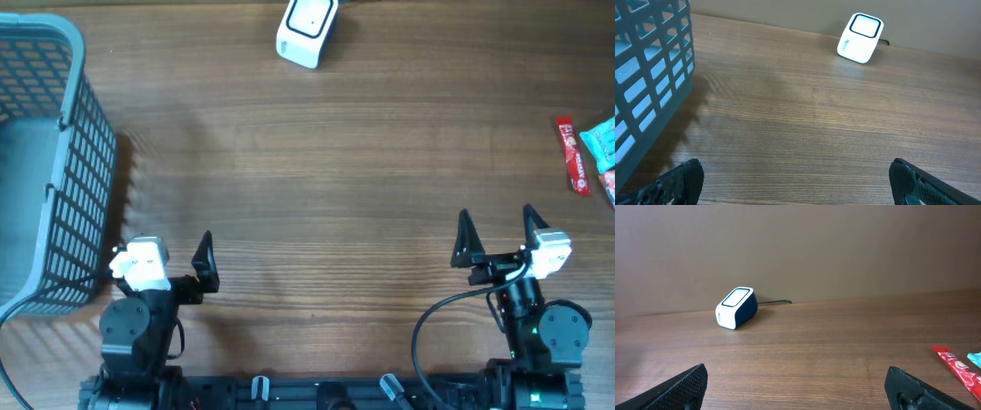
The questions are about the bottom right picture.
Give the along-axis distance from the fingertip plane to the red stick at (955, 367).
A: 13.3 inches
B: 6.2 inches

B

am i left of the red stick at (955, 367)
A: No
B: Yes

B

